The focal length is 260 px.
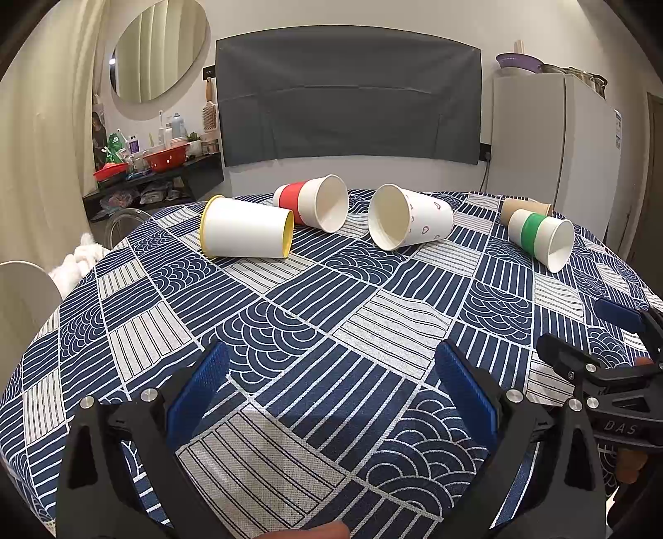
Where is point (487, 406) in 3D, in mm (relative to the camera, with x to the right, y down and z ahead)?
(50, 44, 62)

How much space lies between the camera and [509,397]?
62mm

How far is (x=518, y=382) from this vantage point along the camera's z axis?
132mm

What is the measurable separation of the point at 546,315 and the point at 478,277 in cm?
8.9

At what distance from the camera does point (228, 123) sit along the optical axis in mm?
895

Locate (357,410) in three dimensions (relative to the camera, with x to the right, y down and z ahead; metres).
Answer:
(0.016, 0.082, 0.132)

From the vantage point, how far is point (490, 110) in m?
0.862

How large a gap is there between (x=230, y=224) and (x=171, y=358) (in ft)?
0.476

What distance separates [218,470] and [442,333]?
7.08 inches

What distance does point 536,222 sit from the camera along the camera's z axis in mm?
251

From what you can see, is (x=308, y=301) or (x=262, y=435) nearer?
(x=262, y=435)

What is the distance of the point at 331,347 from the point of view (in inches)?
6.91

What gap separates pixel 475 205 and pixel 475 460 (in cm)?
49.4

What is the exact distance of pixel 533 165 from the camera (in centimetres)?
70.1

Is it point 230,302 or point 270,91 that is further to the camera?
point 270,91

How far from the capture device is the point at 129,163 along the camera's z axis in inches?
31.78

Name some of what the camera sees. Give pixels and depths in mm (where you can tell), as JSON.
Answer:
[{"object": "red-banded cup", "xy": [314, 202], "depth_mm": 298}, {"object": "heart-print cup", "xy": [410, 216], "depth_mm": 243}, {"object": "yellow-rimmed cup", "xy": [246, 234], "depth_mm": 250}, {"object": "chair", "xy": [25, 299]}, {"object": "round table", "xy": [289, 314], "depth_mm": 206}, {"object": "brown cup", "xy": [526, 205], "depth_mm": 315}]

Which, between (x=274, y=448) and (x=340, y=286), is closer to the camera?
(x=274, y=448)
